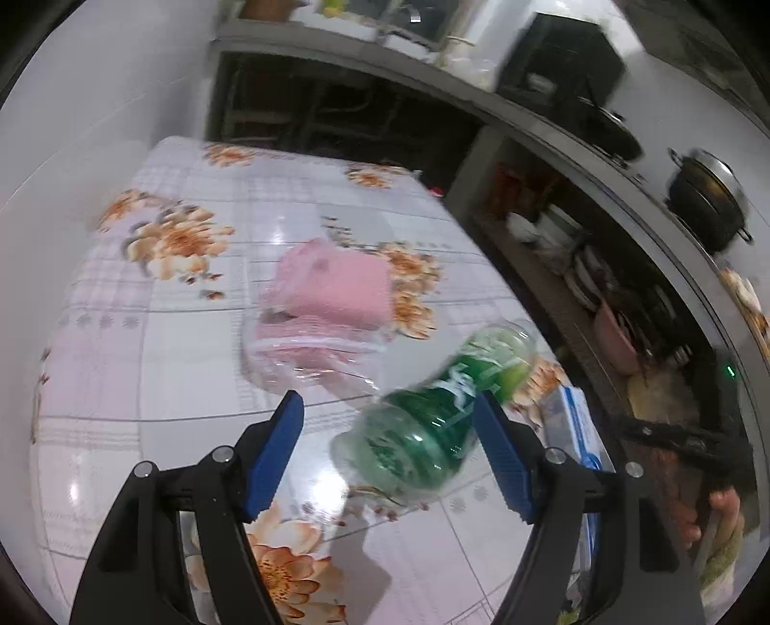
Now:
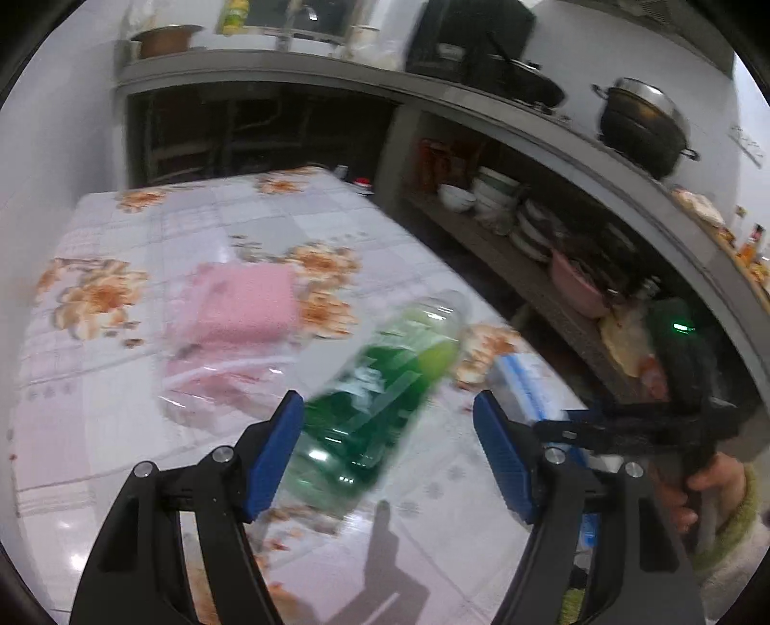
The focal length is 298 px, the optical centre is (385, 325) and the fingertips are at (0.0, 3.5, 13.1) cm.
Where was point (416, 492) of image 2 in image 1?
[466, 491]
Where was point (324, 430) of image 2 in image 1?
[432, 418]
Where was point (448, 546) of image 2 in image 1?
[482, 546]
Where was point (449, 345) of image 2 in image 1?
[523, 368]
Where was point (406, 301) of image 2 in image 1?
[478, 319]
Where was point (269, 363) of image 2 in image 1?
[363, 348]
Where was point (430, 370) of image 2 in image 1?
[506, 387]
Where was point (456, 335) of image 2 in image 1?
[529, 361]
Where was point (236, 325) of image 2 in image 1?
[333, 305]
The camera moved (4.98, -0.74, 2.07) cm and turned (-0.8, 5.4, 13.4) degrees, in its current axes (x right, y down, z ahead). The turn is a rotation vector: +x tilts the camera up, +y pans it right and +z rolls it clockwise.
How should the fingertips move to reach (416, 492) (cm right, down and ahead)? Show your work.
Same point in image 1: (466, 491)
Lens distortion: too large to triangulate
Estimated depth ≈ 18.7 cm
Right of the camera ≈ 2.2 cm
Down from the camera ≈ 11.9 cm
From the fingertips = (right, down, depth) - fingertips = (2.2, 11.9, 18.7) - (0.0, 3.5, 13.1) = (2.2, 8.4, 5.6) cm
Between the fingers? no
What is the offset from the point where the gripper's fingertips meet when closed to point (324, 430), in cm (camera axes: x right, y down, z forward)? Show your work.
Same point in image 1: (432, 418)
Lens distortion: small
Corrected for the turn = (432, 418) rotated by (0.8, -5.4, -13.4) degrees = (423, 402)
Parallax in x = 423 - 324 = 99 px
Pixels from centre = 423 - 385 = 38 px
Depth = (focal length · move right - pixels from centre · move ahead) / parallax = (298 · 4.98 - 38 · 2.07) / 99 = (1484.04 - 78.66) / 99 = 1405.38 / 99 = 14.2 cm
Right of the camera ≈ -3.0 cm
Down from the camera ≈ 5.3 cm
From the fingertips = (right, down, depth) - fingertips = (-3.0, 5.3, 14.2) - (0.0, 3.5, 13.1) = (-3.0, 1.8, 1.1) cm
Between the fingers? no
